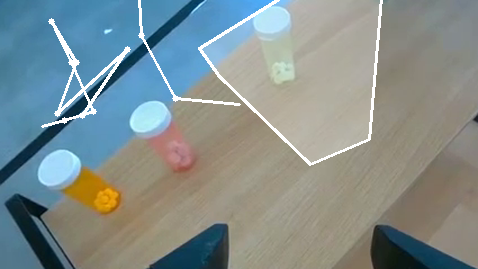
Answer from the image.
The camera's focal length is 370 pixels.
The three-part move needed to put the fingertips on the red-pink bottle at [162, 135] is 3.2 inches to the left, 0.1 inches up and 5.7 inches forward.
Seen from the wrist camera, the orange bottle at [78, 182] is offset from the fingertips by 5.4 inches to the left.
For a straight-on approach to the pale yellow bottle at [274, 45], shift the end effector 0.2 inches to the left and 2.4 inches up.
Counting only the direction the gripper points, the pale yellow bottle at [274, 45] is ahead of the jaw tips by 7.5 inches.
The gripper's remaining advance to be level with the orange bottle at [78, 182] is 5.3 inches.
